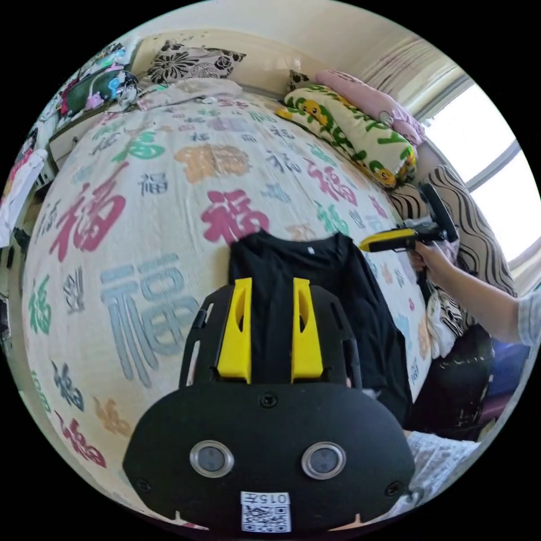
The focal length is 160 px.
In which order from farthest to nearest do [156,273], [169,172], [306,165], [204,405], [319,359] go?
[306,165], [169,172], [156,273], [319,359], [204,405]

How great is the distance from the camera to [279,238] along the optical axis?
0.27 meters

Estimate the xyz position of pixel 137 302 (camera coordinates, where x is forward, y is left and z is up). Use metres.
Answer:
(0.159, 0.175, -0.034)

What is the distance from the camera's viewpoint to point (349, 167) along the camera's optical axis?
2.007 ft

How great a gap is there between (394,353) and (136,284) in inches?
20.80

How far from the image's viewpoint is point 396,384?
0.873 feet

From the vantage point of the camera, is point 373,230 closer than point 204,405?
No

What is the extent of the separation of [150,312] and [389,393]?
498 mm

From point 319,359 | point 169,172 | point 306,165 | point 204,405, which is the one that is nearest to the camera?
point 204,405

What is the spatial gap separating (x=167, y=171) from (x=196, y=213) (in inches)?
5.66

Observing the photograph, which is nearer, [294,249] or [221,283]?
[221,283]

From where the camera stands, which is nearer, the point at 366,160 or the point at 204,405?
the point at 204,405

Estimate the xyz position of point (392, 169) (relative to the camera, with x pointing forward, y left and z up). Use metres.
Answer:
(0.558, -0.617, 0.550)

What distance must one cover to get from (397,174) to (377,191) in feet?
0.93

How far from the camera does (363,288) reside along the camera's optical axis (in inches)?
11.96

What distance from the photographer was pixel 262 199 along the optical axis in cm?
29.5

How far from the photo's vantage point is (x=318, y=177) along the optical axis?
0.42m

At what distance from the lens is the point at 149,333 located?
0.15 m

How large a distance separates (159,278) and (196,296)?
0.06 metres

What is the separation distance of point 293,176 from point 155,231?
347 millimetres

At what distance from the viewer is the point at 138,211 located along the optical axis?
0.19m

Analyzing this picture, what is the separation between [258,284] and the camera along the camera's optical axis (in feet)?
0.75

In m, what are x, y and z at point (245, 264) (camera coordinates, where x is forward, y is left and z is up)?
(0.224, 0.039, 0.017)
